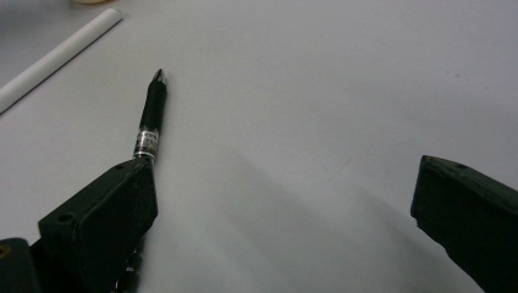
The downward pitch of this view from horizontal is 56°.
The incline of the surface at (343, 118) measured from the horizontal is 0°.
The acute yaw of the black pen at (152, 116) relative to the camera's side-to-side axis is 87°.
